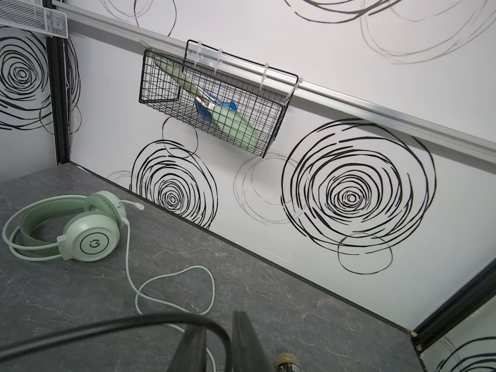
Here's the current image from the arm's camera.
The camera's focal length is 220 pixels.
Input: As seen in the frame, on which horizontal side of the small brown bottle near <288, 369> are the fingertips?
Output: left
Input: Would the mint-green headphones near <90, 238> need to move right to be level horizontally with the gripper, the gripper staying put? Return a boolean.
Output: True
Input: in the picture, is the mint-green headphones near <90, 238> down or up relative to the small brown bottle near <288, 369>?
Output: up
